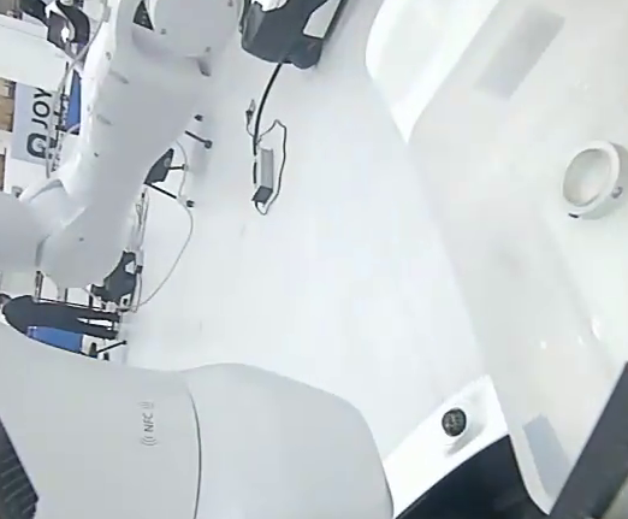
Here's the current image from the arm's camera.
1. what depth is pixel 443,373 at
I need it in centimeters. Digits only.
149.9
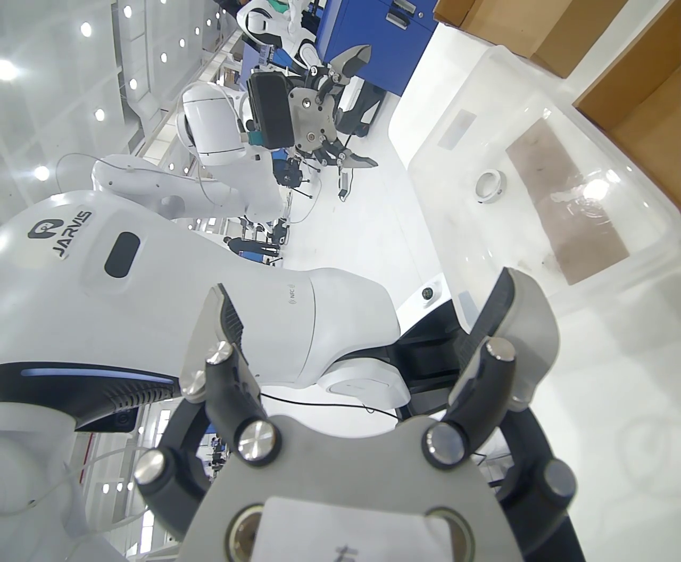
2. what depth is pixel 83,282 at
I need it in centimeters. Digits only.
23.9
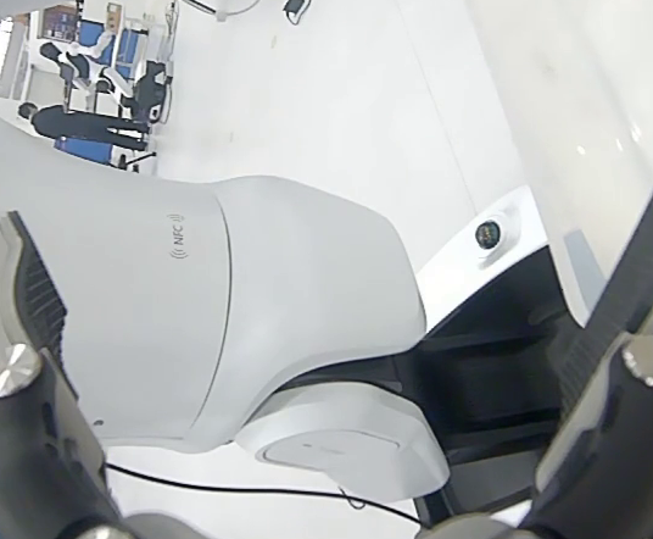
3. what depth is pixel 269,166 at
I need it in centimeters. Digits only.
262.5
